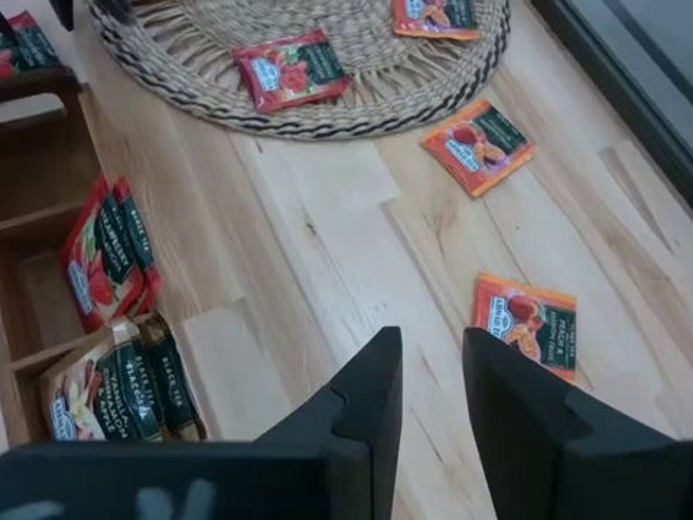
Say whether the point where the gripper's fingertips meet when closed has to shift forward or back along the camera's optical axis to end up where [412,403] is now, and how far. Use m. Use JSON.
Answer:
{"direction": "forward", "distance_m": 0.183}

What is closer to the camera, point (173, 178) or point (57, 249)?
point (57, 249)

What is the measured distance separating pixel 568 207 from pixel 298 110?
0.733ft

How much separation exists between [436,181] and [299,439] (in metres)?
0.32

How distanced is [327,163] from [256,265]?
9.4cm

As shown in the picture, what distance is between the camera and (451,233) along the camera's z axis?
0.34m

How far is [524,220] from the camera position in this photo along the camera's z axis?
351 millimetres

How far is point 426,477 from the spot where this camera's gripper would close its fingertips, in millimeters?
201

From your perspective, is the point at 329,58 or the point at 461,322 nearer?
the point at 461,322

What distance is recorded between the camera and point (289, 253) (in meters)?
0.32

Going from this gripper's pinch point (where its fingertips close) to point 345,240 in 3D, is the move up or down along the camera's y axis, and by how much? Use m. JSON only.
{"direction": "up", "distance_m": 0.033}

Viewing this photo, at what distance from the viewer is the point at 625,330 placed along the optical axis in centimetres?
32.2

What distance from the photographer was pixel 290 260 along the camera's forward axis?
32.1 centimetres

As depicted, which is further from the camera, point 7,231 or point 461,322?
point 461,322

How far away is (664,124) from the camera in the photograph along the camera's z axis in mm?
380

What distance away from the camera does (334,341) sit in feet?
0.99

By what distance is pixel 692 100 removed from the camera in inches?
65.49

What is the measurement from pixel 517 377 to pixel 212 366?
24.3 centimetres

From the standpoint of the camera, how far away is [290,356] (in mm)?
296

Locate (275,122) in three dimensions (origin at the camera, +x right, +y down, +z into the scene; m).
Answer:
(-0.052, -0.102, 0.357)

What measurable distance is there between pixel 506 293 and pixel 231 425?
0.20 meters

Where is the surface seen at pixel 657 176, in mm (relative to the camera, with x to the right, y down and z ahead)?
(268, -72, 380)

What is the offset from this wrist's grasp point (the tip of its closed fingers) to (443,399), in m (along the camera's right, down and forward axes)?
(0.041, 0.069, 0.186)

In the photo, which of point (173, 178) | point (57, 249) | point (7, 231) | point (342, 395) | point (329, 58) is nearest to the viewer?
point (342, 395)

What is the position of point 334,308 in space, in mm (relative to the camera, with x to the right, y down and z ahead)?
(-7, 32, 311)

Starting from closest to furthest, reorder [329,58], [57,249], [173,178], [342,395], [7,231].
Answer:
[342,395] < [7,231] < [57,249] < [173,178] < [329,58]

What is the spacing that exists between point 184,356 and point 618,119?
15.87 inches
